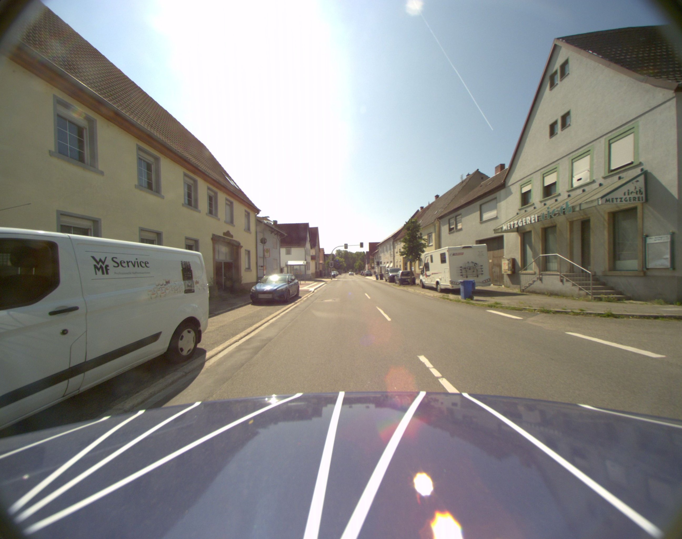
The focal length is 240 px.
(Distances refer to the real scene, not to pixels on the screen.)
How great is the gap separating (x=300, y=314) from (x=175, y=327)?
5.76 meters

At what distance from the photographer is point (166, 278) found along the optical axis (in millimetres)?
3772

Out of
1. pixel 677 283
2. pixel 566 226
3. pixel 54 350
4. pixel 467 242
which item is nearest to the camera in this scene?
pixel 54 350

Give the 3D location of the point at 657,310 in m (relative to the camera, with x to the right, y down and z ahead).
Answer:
(10.05, 1.23, 7.63)

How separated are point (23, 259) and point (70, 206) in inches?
258

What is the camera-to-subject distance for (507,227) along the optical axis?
45.0 feet

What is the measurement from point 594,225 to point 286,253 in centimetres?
3855

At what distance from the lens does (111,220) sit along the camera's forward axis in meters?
7.67

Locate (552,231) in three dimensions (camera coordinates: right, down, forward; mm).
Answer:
(11190, -2155, 12780)

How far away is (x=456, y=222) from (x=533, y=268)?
39.8 feet

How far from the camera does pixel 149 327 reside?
11.0 ft

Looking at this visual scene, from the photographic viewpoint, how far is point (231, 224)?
619 inches

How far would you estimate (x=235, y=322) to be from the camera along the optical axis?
8043 mm

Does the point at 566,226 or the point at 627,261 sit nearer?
the point at 627,261

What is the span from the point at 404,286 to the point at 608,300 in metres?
14.9

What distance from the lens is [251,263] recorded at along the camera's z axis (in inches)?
747

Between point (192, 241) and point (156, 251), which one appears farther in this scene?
point (192, 241)

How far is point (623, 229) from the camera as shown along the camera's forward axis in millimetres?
9472

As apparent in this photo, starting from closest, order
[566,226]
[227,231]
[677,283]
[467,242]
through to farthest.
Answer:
1. [677,283]
2. [566,226]
3. [227,231]
4. [467,242]

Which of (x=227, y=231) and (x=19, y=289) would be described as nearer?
(x=19, y=289)

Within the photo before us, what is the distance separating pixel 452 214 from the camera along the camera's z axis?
2370 cm

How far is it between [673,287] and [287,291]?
14.0 meters

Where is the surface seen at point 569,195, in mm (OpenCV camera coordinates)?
(10811, -3637, 11405)
